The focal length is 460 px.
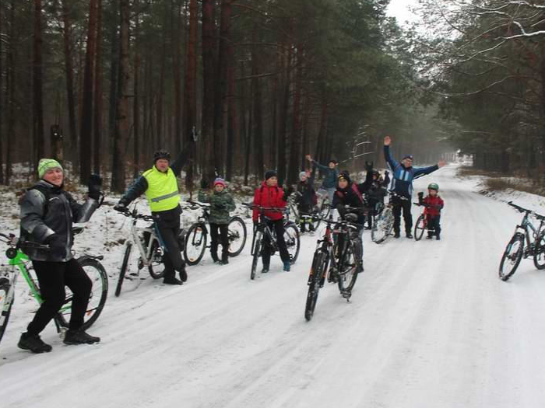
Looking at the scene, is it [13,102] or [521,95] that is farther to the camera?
[521,95]

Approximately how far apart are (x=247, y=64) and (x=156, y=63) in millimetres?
6582

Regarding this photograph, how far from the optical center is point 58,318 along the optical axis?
527cm

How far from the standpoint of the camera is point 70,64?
22.7 metres

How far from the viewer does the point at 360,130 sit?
41.9 metres

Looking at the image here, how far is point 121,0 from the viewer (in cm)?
1395

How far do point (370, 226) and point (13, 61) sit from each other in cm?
1653

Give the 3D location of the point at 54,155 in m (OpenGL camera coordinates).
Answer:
(-5.19, 1.17, -11.33)

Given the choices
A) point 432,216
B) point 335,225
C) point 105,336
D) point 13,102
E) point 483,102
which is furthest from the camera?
point 483,102

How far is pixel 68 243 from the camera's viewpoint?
499cm

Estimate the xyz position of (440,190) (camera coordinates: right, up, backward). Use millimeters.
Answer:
(11405, 952, -30804)

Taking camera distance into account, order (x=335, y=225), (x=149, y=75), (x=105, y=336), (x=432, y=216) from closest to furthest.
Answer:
(x=105, y=336) → (x=335, y=225) → (x=432, y=216) → (x=149, y=75)

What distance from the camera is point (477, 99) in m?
23.3

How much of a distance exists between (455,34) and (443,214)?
7.73 m

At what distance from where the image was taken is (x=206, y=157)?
55.4 feet

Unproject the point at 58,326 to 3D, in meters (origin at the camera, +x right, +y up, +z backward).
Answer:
(-2.37, -1.35, -5.30)

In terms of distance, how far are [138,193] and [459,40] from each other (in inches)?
598

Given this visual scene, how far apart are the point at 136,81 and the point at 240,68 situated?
6.16 m

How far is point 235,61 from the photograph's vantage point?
2409 centimetres

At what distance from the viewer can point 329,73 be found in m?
20.2

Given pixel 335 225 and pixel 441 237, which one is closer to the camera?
pixel 335 225

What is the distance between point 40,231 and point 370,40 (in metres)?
27.3

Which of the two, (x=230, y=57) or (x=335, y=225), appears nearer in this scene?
(x=335, y=225)
